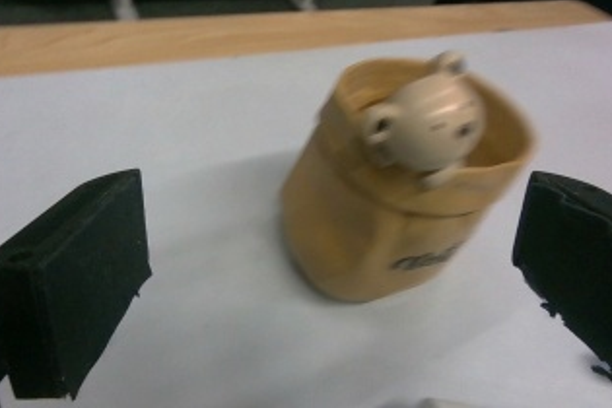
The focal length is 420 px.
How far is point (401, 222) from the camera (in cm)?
14.2
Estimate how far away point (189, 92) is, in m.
0.260
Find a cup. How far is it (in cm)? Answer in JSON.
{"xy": [403, 204], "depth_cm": 13.7}
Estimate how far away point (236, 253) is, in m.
0.184
